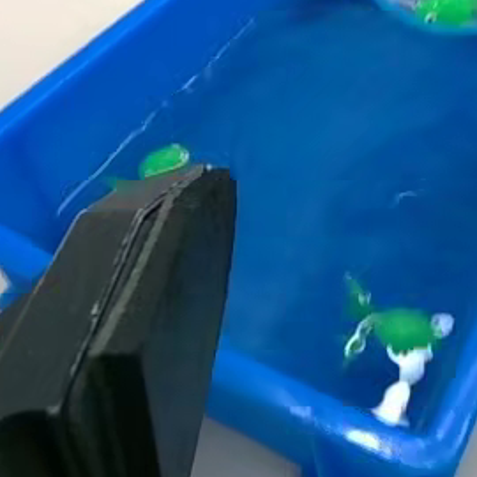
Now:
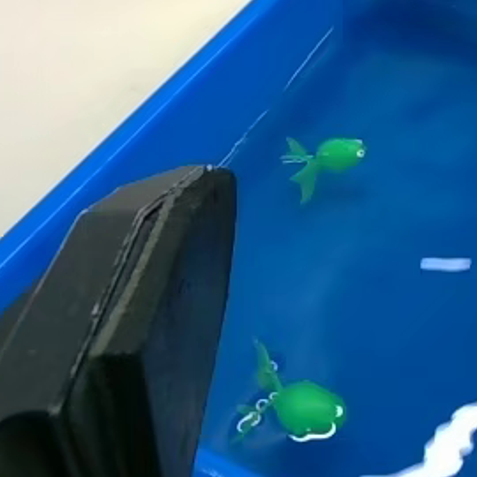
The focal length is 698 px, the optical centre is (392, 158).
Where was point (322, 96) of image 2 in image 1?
[287, 35]
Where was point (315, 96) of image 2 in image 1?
[280, 35]
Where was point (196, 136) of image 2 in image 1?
[162, 60]
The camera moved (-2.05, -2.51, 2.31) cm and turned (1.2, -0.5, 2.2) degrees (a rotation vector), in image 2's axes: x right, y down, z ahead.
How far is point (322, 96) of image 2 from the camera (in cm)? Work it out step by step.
Same point in image 1: (287, 35)
Lens distortion: small
Without the rotation = (287, 35) rotated by (-1.2, 0.5, -2.2) degrees = (289, 54)
Disparity in y = 54 - 96 = -42 px
Pixels from centre = 54 - 158 = -104 px
Depth = (focal length · move down - pixels from centre · move ahead) / disparity = (698 · (-2.51) - (-104) · 2.31) / (-42) = (-1751.98 - (-240.24)) / (-42) = -1511.74 / (-42) = 36.0 cm
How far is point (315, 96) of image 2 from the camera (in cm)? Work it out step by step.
Same point in image 1: (280, 35)
Lens distortion: small
Without the rotation = (280, 35) rotated by (-1.2, 0.5, -2.2) degrees = (282, 54)
Disparity in y = 54 - 96 = -42 px
Pixels from centre = 54 - 158 = -104 px
Depth = (focal length · move down - pixels from centre · move ahead) / disparity = (698 · (-2.51) - (-104) · 2.31) / (-42) = (-1751.98 - (-240.24)) / (-42) = -1511.74 / (-42) = 36.0 cm
